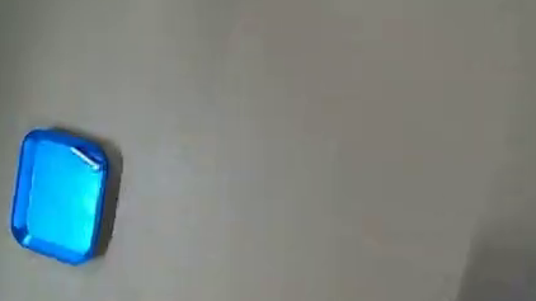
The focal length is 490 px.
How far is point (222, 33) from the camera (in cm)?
38.0
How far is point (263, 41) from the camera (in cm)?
37.1
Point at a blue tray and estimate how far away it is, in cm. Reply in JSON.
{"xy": [59, 201], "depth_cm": 43.9}
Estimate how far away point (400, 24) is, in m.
0.339
